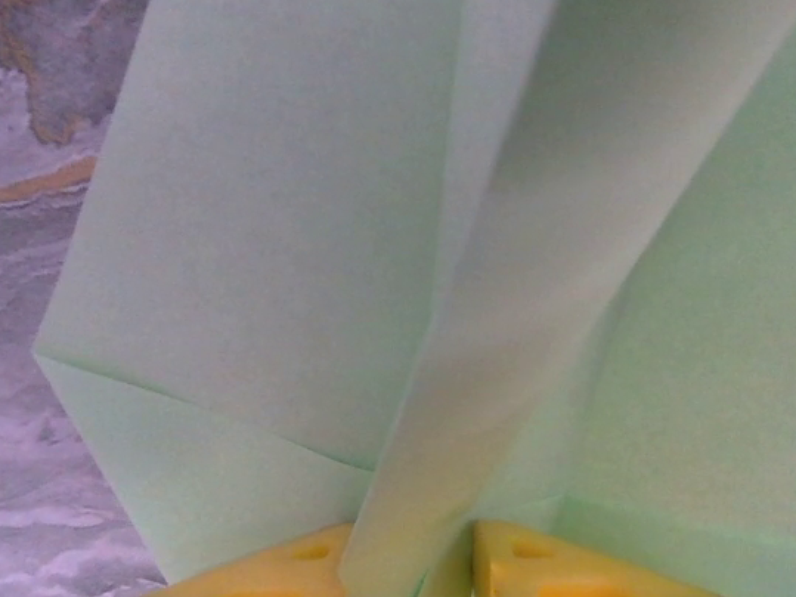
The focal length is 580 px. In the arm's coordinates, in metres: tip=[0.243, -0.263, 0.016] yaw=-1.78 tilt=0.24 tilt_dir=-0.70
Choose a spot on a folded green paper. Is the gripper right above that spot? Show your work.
Folded green paper: at (297, 246)
Spot straight below the gripper: (417, 553)
Offset right in the picture ≈ -0.016 m
Offset up in the picture ≈ 0.049 m
Picture right, in the arm's axes = (cos(yaw), sin(yaw)) = (cos(-1.78), sin(-1.78)) = (-0.208, -0.978)
Picture up, in the arm's axes = (-sin(yaw), cos(yaw)) = (0.978, -0.208)
Move = offset right × picture right + offset up × picture up = -0.016 × (-0.208, -0.978) + 0.049 × (0.978, -0.208) = (0.051, 0.005) m
New position = tip + move = (0.243, -0.263) + (0.051, 0.005) = (0.294, -0.258) m
Distance to move = √(0.051² + 0.005²) = 0.051 m
Lined up (within 0.02 m)? 0.051 ≥ 0.02, so no
